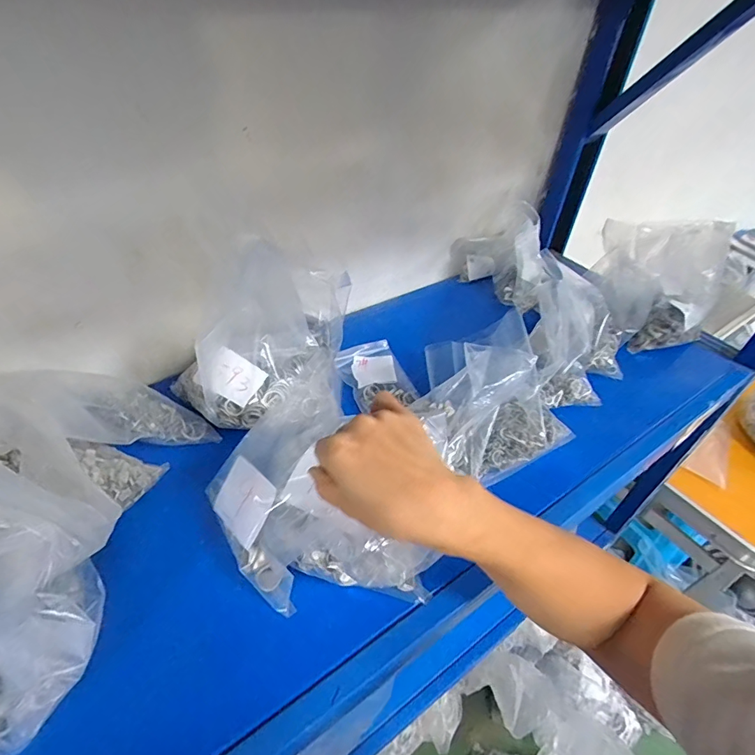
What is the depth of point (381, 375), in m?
0.547
